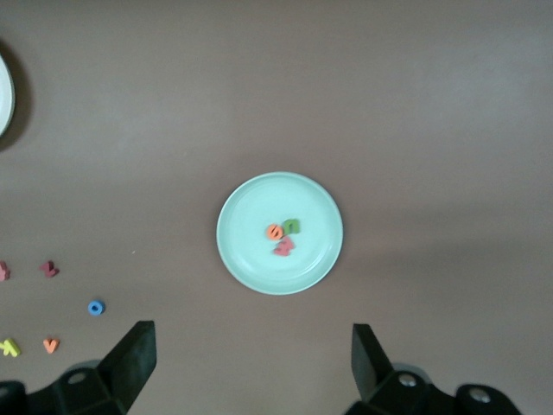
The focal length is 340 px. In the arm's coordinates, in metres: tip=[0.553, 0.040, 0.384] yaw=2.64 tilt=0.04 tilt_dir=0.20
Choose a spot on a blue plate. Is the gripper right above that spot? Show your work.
Blue plate: at (279, 196)
Going straight down, the gripper lands at: (277, 212)
Gap right in the image ≈ 0.004 m
Gap up in the image ≈ 0.025 m
Image right, in the arm's axes = (cos(yaw), sin(yaw)) = (cos(2.64), sin(2.64)) = (-0.877, 0.481)
Image up, in the arm's axes = (-sin(yaw), cos(yaw)) = (-0.481, -0.877)
Move = gap right × image right + gap up × image up = 0.004 × (-0.877, 0.481) + 0.025 × (-0.481, -0.877) = (-0.016, -0.020) m
Target = tip + move = (0.553, 0.040) + (-0.016, -0.020) = (0.537, 0.020) m
Length of the move = √((-0.016)² + (-0.020)²) = 0.026 m
Lined up (within 0.02 m)? 0.026 ≥ 0.02, so no
